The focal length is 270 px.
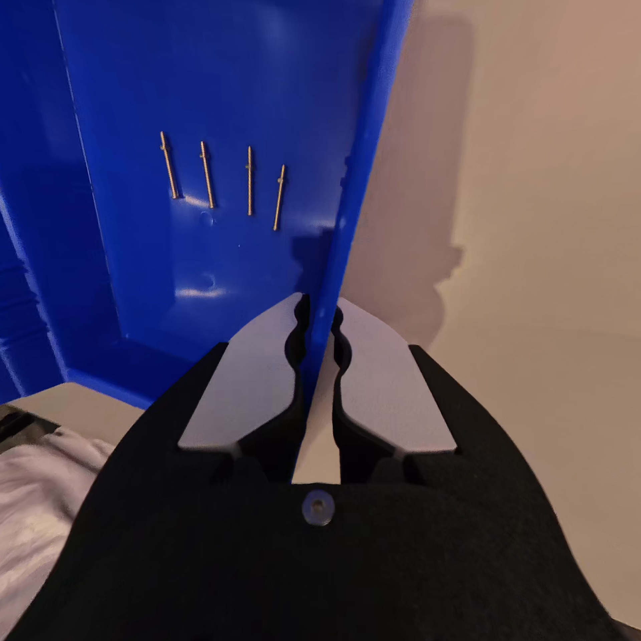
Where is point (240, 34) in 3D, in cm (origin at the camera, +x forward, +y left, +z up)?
(13.2, 3.9, 14.1)

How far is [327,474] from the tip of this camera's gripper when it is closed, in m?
0.21

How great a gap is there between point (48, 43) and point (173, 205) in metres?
0.10

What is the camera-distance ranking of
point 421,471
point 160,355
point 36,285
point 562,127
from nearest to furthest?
point 421,471
point 562,127
point 36,285
point 160,355

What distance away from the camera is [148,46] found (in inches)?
5.72

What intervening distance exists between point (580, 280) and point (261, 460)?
0.18 meters

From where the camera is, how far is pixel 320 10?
0.12 meters

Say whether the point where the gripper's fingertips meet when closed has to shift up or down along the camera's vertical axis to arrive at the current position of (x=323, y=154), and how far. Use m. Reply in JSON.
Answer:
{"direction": "up", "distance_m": 0.079}

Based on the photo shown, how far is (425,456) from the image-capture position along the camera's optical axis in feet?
0.20

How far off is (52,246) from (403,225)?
0.733 feet

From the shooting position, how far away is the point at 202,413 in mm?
69

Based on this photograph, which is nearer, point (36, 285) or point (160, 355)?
point (36, 285)

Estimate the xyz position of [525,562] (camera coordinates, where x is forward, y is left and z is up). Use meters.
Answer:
(0.043, -0.033, -0.039)

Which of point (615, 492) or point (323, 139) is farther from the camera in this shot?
point (615, 492)

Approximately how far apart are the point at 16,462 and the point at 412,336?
0.58 meters

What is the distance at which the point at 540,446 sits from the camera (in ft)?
0.64

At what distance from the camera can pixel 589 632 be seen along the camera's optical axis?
3.9 centimetres

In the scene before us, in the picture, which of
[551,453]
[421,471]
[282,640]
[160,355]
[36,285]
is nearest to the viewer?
[282,640]

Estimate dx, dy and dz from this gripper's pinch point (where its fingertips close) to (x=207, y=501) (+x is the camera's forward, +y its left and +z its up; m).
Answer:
(-0.094, 0.020, -0.043)

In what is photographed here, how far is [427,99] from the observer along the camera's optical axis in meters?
0.13

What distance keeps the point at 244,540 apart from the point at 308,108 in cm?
17.3

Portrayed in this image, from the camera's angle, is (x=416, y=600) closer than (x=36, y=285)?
Yes

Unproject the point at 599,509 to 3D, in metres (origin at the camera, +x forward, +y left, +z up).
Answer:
(0.205, -0.213, -0.144)

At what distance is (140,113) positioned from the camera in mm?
161

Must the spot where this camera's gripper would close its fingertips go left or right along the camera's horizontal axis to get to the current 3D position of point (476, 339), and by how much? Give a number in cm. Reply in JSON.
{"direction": "right", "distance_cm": 10.0}

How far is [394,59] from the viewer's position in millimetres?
65

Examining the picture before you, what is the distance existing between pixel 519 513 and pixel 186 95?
222 mm
